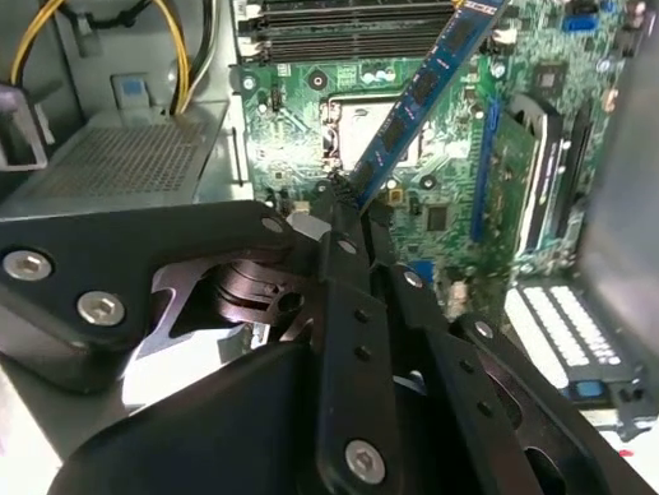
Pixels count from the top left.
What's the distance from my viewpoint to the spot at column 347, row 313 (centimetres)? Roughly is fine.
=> 9 centimetres.
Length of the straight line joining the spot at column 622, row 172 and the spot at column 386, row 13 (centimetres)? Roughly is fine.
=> 19 centimetres.
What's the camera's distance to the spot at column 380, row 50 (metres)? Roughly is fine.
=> 0.31 metres.
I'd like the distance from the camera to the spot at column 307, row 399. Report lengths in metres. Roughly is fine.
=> 0.07 metres.
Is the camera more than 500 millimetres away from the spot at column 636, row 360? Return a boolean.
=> False
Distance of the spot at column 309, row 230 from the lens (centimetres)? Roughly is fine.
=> 13 centimetres.
